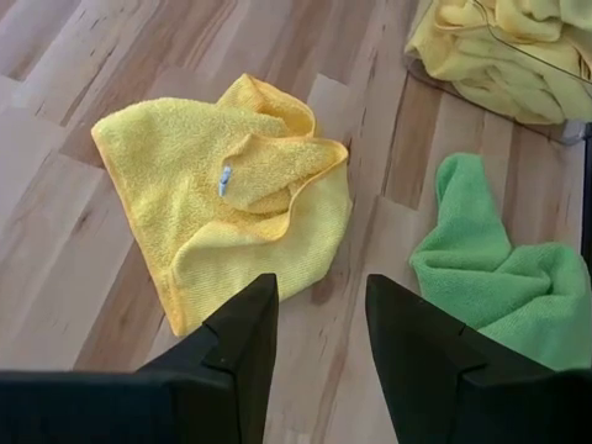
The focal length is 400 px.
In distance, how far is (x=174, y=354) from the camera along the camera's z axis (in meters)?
0.06

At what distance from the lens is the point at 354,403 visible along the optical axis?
307mm

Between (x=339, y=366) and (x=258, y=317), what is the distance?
0.851ft

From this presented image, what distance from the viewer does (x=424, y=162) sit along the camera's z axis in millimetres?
396

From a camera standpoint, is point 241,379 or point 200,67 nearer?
point 241,379

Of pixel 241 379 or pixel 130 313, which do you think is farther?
pixel 130 313

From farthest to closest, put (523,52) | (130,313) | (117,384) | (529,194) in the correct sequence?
(529,194) > (523,52) > (130,313) > (117,384)

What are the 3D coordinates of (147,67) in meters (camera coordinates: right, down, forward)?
(-0.132, -0.138, 0.353)

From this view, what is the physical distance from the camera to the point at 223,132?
1.056 feet

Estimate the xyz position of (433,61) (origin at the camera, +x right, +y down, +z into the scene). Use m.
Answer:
(0.137, -0.160, 0.399)

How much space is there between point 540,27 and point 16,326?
1.602ft

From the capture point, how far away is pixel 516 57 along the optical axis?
370mm

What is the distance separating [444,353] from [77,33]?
1.314 feet

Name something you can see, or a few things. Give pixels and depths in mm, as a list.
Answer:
- crumpled yellow towel [226,185]: 307 mm

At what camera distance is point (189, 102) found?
32.2 cm

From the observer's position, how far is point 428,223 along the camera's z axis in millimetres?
375

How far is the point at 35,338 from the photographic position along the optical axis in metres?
0.27

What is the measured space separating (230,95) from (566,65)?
1.015 feet
